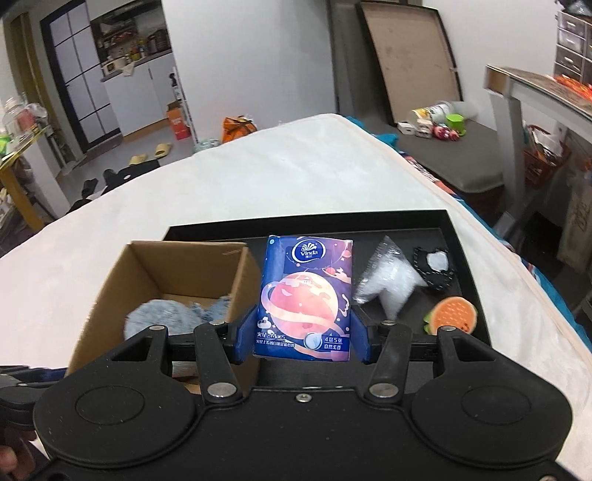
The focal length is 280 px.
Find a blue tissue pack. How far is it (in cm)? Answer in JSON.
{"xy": [303, 313], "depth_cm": 12.4}
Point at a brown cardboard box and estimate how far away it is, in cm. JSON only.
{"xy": [188, 273], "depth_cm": 29.0}
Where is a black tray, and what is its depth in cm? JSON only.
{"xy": [426, 229], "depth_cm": 36.4}
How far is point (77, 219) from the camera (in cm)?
54.5
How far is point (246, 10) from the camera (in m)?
1.067
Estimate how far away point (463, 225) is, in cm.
35.6
